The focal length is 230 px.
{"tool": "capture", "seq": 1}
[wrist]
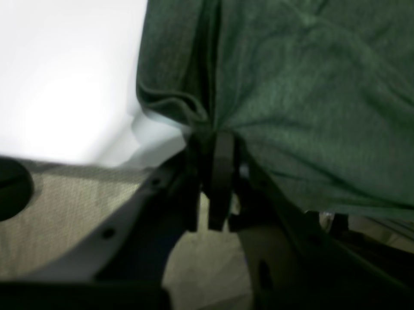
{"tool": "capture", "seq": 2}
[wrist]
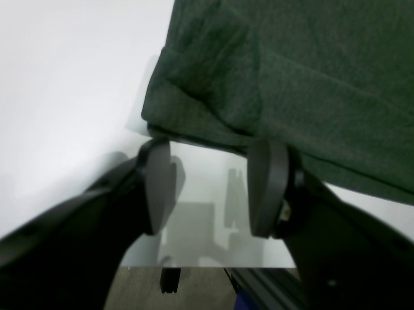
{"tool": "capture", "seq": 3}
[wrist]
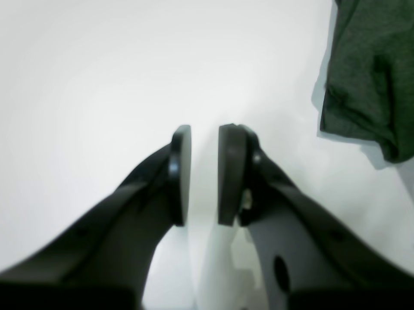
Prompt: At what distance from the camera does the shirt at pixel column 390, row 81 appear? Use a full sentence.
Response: The camera is separated from the shirt at pixel column 390, row 81 by 6.9 inches.

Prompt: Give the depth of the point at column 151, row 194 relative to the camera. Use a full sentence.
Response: From where the picture was taken, the point at column 151, row 194 is about 3.2 inches away.

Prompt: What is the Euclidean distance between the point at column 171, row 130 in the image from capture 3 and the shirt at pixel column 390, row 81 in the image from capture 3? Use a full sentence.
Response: Between the point at column 171, row 130 in the image from capture 3 and the shirt at pixel column 390, row 81 in the image from capture 3, the distance is 6.8 inches.

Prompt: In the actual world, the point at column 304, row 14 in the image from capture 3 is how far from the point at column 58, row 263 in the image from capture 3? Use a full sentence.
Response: The point at column 304, row 14 in the image from capture 3 and the point at column 58, row 263 in the image from capture 3 sit about 9.8 inches from each other.

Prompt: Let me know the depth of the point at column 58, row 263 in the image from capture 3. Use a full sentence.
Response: In camera coordinates, the point at column 58, row 263 in the image from capture 3 has a depth of 2.0 inches.

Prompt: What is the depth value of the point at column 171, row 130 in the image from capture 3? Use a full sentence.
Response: The point at column 171, row 130 in the image from capture 3 is at a depth of 7.4 inches.

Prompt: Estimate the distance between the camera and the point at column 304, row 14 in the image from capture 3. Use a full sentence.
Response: The point at column 304, row 14 in the image from capture 3 sits 8.2 inches from the camera.

